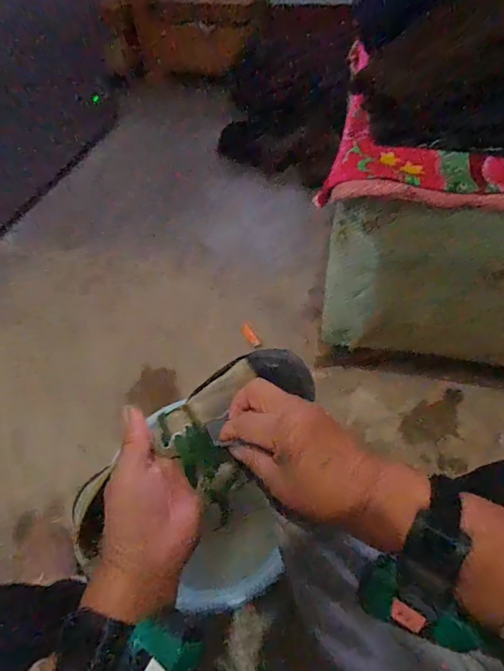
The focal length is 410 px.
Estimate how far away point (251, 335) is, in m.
1.032
